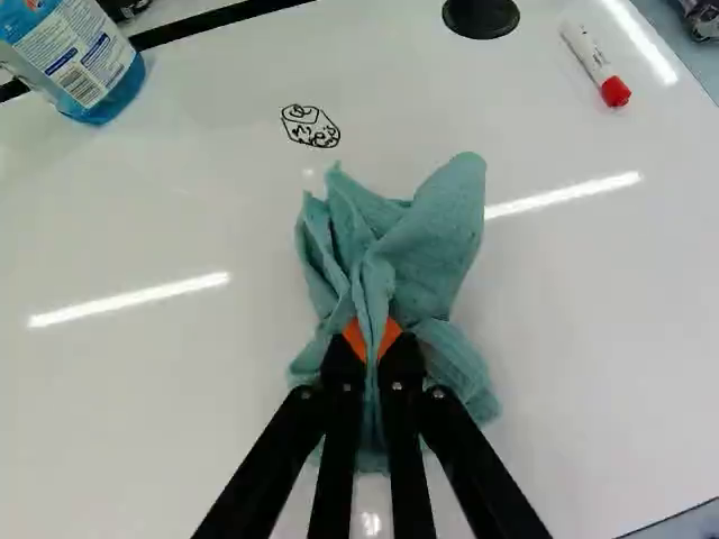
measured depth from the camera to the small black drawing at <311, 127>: 0.280m
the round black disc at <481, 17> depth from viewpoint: 0.304m
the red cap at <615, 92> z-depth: 0.252m
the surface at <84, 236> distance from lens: 0.263m
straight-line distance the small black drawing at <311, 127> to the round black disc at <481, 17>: 0.243m
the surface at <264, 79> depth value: 0.302m
